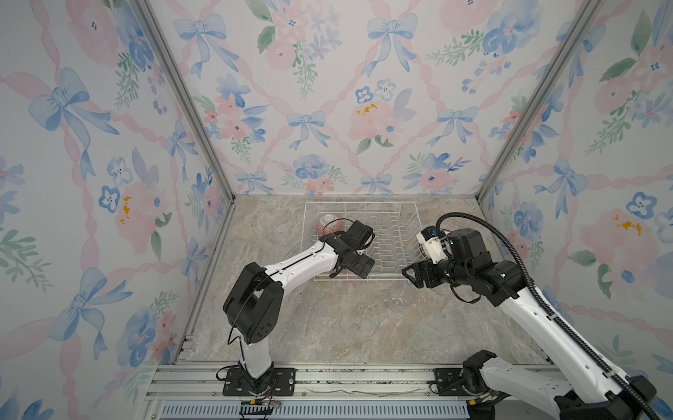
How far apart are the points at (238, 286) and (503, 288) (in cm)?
49.3
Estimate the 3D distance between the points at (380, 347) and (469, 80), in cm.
92.1
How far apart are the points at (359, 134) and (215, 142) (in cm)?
56.7
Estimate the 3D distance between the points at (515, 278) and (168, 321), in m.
0.952
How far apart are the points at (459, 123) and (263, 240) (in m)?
0.891
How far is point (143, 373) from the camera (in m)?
0.712
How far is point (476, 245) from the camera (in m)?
0.548
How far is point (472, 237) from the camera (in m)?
0.545
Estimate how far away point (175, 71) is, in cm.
81.8
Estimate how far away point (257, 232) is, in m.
1.100
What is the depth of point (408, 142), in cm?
105.8
